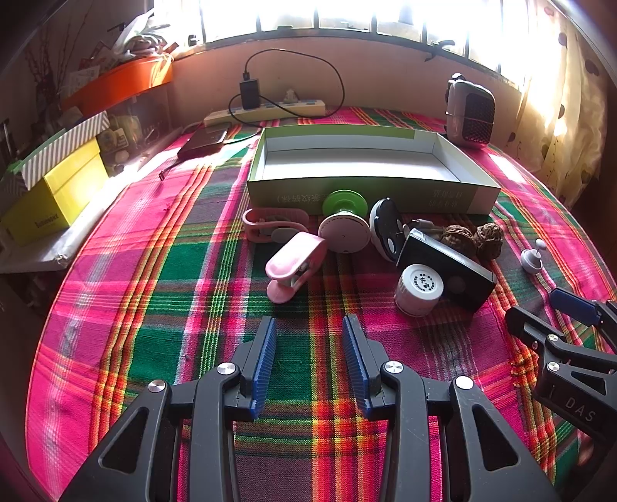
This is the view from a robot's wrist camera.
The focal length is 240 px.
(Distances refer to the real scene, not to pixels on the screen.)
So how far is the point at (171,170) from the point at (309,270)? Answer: approximately 0.267 m
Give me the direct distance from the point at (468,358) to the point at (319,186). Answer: approximately 0.154 m
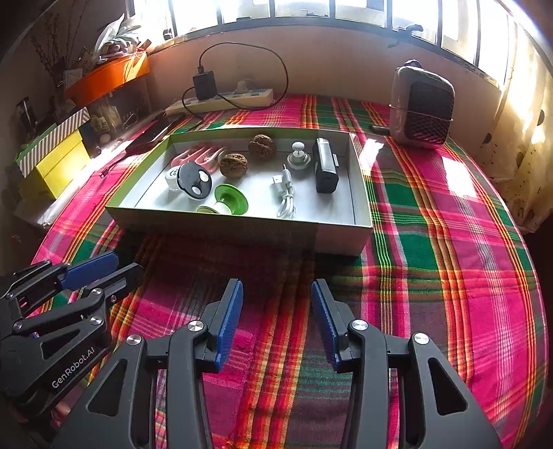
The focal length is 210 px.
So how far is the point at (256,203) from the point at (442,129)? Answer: approximately 0.316 m
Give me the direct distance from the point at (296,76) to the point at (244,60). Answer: approximately 0.137 m
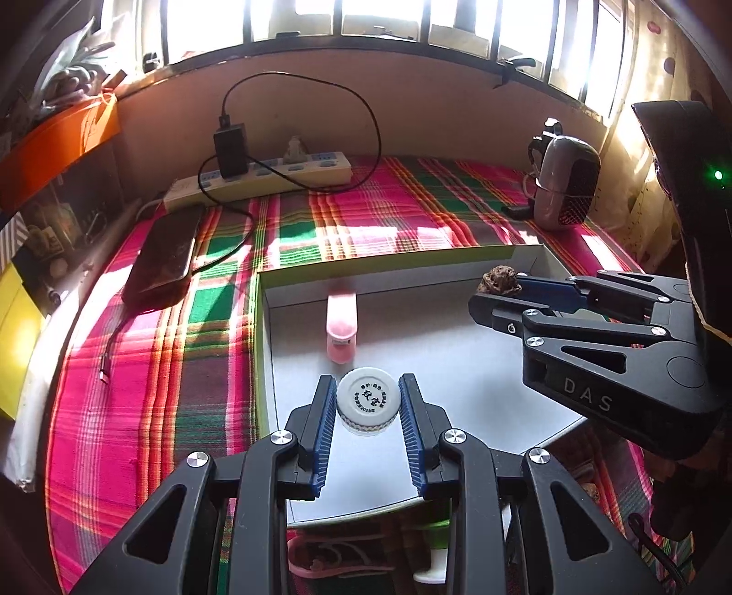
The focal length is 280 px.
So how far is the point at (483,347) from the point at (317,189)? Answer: approximately 0.259 m
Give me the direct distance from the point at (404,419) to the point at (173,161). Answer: approximately 0.506 m
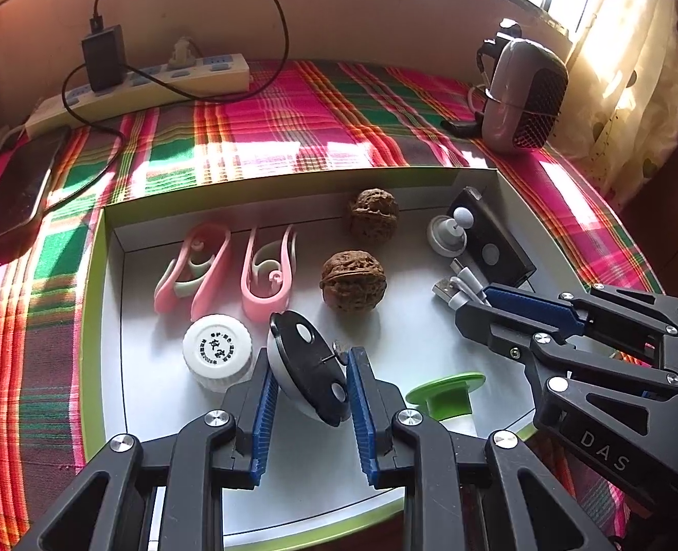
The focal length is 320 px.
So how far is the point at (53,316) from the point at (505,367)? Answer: approximately 0.240 m
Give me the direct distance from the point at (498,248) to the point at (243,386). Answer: approximately 0.150 m
